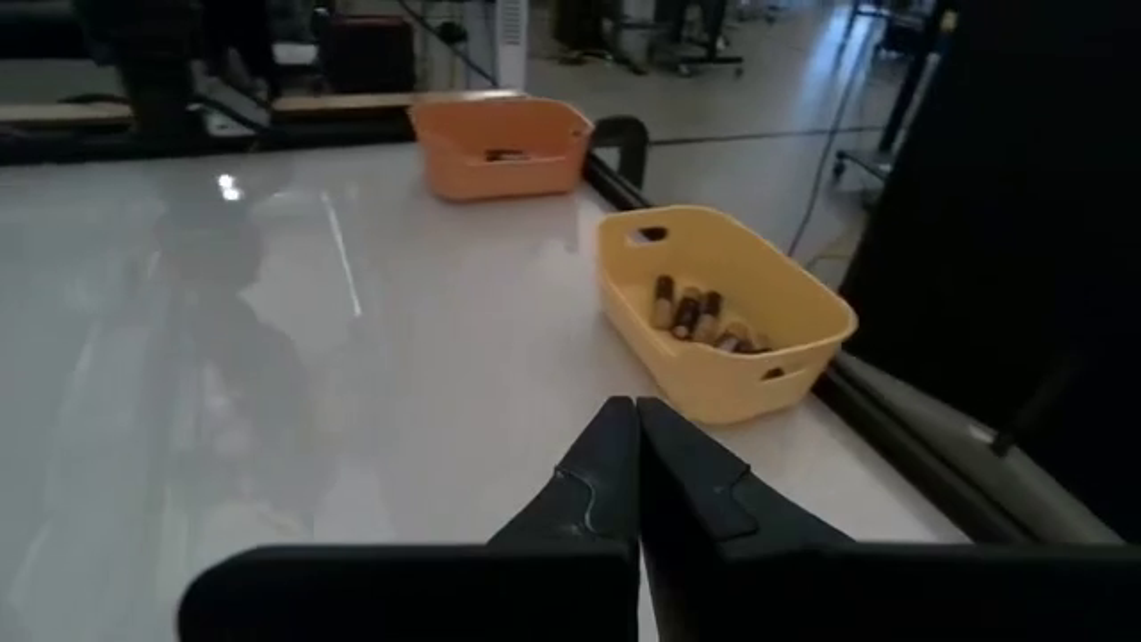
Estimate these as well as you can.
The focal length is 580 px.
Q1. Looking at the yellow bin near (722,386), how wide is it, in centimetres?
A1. 16.2 cm

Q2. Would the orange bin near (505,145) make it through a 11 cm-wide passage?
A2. no

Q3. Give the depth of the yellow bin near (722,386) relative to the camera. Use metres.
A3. 0.291 m

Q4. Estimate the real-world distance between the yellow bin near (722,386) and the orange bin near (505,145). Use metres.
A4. 0.384 m

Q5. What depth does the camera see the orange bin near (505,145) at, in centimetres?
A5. 57.9 cm

